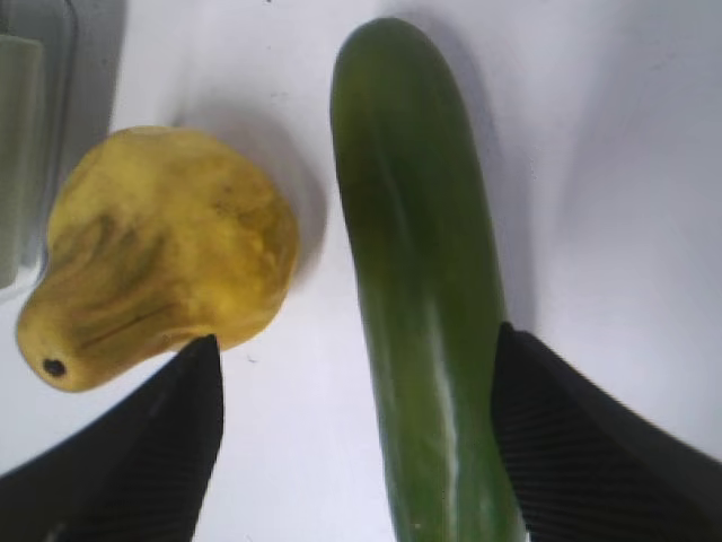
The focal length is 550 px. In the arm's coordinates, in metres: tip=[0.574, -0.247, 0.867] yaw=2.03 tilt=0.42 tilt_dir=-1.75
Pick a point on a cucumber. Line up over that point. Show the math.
Cucumber: at (417, 283)
Going straight down, the gripper lands at: (394, 325)
Gap right in the image: about 0.007 m
Gap up in the image: about 0.012 m
Image right, in the arm's axes = (cos(yaw), sin(yaw)) = (cos(2.03), sin(2.03)) = (-0.443, 0.896)
Image up, in the arm's axes = (-sin(yaw), cos(yaw)) = (-0.896, -0.443)
Move = gap right * image right + gap up * image up = 0.007 * (-0.443, 0.896) + 0.012 * (-0.896, -0.443) = (-0.014, 0.001) m
Goal = tip + move = (0.574, -0.247) + (-0.014, 0.001) = (0.560, -0.246) m
Distance to move = sqrt((-0.014)^2 + 0.001^2) = 0.014 m
Lined up already (within 0.02 m)? 0.014 < 0.02, so yes
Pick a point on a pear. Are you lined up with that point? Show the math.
Pear: at (170, 260)
Going straight down, the gripper lands at: (394, 325)
Gap right in the image: about -0.055 m
Gap up in the image: about 0.018 m
Image right, in the arm's axes = (cos(yaw), sin(yaw)) = (cos(2.03), sin(2.03)) = (-0.443, 0.896)
Image up, in the arm's axes = (-sin(yaw), cos(yaw)) = (-0.896, -0.443)
Move = gap right * image right + gap up * image up = -0.055 * (-0.443, 0.896) + 0.018 * (-0.896, -0.443) = (0.008, -0.057) m
Goal = tip + move = (0.574, -0.247) + (0.008, -0.057) = (0.582, -0.304) m
Distance to move = sqrt(0.008^2 + (-0.057)^2) = 0.058 m
Lined up (within 0.02 m)? 0.058 >= 0.02, so no
